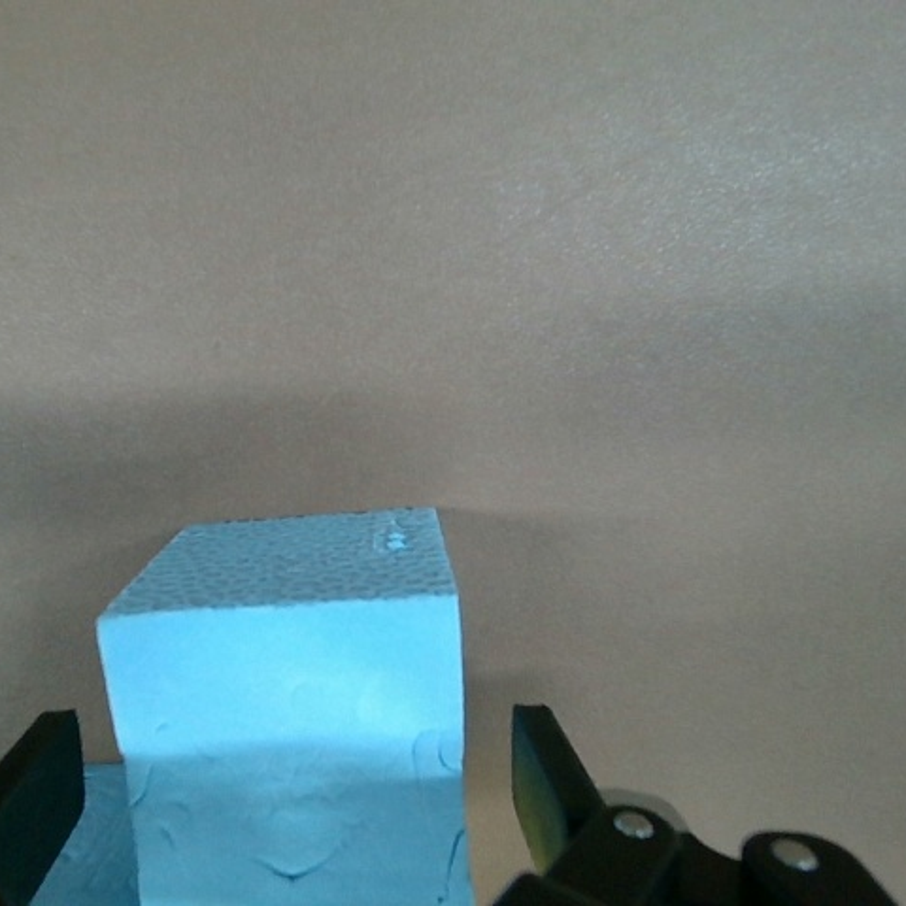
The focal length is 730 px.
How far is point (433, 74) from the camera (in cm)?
15.8
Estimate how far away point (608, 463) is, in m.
0.170
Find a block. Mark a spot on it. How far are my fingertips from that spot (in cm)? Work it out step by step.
Where the fingertips would meet: pixel (298, 722), depth ≈ 16.4 cm
Block: pixel (285, 652), depth ≈ 11.8 cm
Ahead = object depth - fingertip depth = 11.8 - 16.4 = -4.6 cm
Right of the fingertips ≈ 0.1 cm
Down from the fingertips ≈ -2.8 cm
Straight-line distance = sqrt(ahead^2 + right^2 + down^2) = sqrt((-4.6)^2 + 0.1^2 + (-2.8)^2) = 5.4 cm
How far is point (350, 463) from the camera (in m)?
0.171
